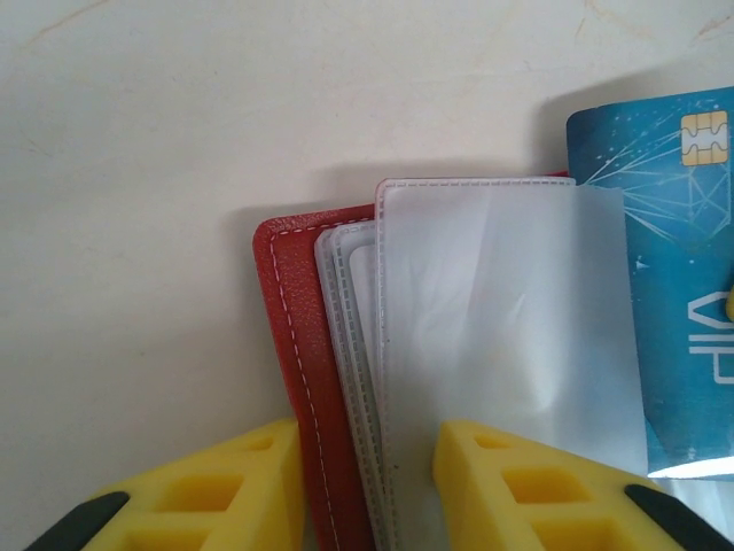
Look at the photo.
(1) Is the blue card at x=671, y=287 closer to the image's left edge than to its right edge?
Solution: no
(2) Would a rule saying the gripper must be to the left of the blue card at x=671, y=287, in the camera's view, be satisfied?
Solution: yes
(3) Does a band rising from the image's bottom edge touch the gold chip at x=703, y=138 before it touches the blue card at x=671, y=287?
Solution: no
